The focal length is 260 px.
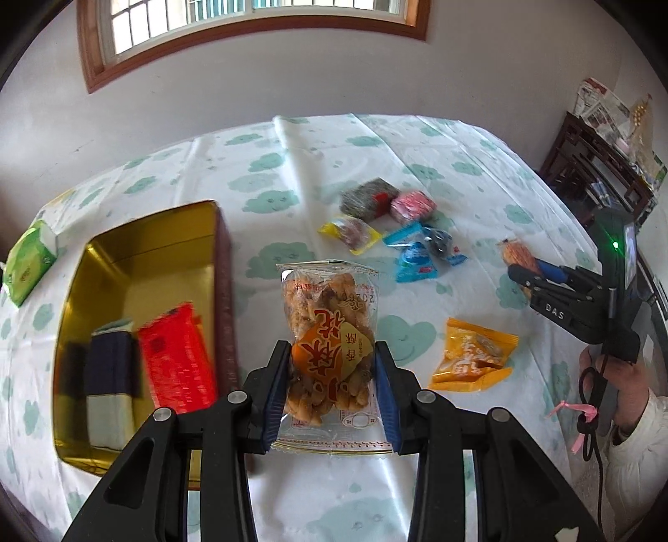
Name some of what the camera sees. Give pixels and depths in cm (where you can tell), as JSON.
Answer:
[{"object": "red packet", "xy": [178, 361], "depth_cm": 16.5}, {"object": "orange packet", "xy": [474, 355], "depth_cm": 16.2}, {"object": "grey block", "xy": [363, 202], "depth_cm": 25.4}, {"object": "dark blue-and-pale packet", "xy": [111, 388]}, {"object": "green tissue pack", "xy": [29, 261]}, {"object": "gold-lined toffee tin", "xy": [146, 254], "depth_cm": 23.7}]

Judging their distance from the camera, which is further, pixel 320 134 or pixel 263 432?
pixel 320 134

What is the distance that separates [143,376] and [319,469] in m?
0.163

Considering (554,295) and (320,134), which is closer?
(554,295)

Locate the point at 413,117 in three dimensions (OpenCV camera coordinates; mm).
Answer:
(192, -396, 499)

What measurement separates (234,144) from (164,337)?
35.4 centimetres

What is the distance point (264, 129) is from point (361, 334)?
0.467m

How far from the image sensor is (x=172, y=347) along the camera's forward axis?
0.560ft

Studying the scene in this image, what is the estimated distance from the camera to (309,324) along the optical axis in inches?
4.32

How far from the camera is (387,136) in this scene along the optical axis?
41.0cm

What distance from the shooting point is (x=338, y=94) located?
929 mm

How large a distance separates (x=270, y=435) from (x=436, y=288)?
204mm

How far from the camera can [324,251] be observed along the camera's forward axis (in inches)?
9.59

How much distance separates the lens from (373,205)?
10.13 inches

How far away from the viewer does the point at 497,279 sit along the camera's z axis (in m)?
0.240

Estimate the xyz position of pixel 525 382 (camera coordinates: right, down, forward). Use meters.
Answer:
(0.178, 0.092, 0.177)

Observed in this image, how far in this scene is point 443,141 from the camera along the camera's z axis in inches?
16.76

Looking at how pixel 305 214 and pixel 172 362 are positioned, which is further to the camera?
pixel 305 214
